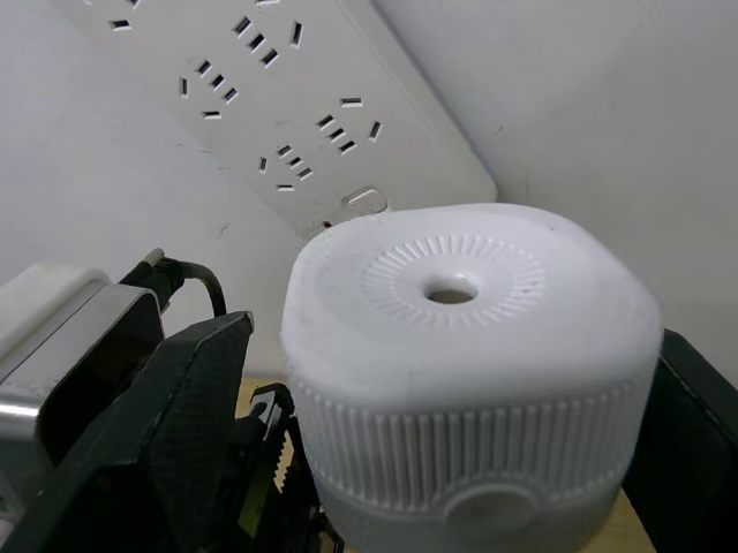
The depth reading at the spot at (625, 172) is 177 millimetres.
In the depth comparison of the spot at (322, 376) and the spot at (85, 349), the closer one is the spot at (322, 376).
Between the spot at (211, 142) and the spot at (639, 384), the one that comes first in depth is the spot at (639, 384).
